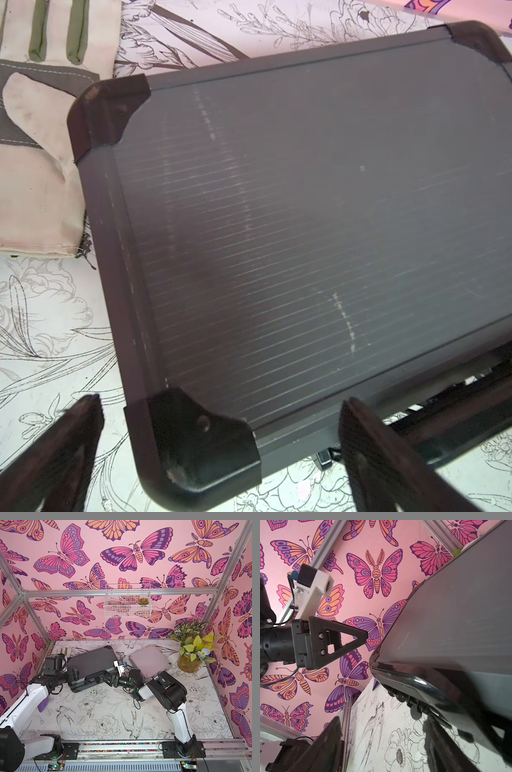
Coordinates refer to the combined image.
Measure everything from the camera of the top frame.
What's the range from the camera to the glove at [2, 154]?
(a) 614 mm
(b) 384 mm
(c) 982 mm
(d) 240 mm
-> (d)
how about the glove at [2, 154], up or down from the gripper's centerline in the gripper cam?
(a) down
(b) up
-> (b)
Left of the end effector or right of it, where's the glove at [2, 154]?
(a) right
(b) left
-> (b)
